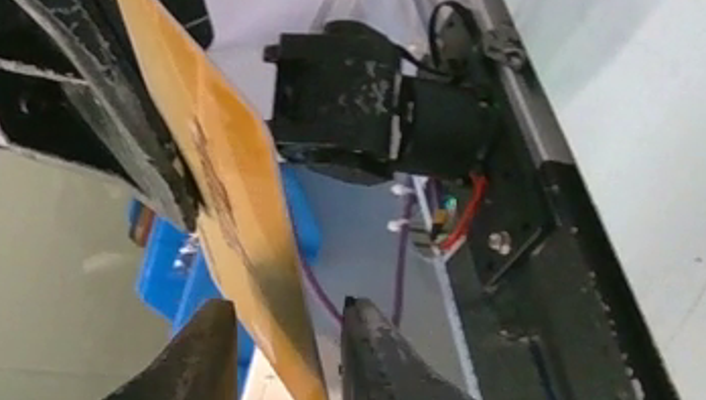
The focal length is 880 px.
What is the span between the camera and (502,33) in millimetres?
585

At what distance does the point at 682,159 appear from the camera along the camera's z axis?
0.44 meters

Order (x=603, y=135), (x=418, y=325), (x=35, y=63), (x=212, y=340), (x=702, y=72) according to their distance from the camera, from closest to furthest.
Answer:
(x=212, y=340) → (x=35, y=63) → (x=702, y=72) → (x=603, y=135) → (x=418, y=325)

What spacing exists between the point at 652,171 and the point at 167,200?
0.34m

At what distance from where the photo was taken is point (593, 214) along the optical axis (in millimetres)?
503

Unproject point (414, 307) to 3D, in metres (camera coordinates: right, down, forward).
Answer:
(0.043, 0.078, 0.639)

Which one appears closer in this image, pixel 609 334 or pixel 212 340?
pixel 212 340

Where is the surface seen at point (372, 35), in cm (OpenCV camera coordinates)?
(1.0, -9.8, 52.4)

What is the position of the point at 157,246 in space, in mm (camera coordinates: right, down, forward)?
(-203, 48, 890)

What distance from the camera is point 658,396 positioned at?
17.12 inches

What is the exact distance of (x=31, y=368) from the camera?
154.2cm

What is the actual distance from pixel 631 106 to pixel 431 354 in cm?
22.6

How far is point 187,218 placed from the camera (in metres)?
0.16

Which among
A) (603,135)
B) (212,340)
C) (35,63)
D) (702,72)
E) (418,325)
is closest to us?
(212,340)

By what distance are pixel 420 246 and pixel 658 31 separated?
0.786 ft

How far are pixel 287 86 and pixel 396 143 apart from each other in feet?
0.25

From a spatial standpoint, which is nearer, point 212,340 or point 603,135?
point 212,340

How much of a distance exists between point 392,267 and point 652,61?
276 millimetres

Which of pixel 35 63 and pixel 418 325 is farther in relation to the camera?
pixel 418 325

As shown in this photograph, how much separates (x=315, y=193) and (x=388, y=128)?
31.7 cm

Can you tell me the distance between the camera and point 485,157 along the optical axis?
0.57 meters

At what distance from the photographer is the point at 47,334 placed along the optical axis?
1.53 m

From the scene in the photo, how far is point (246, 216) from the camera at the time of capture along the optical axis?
13.4cm
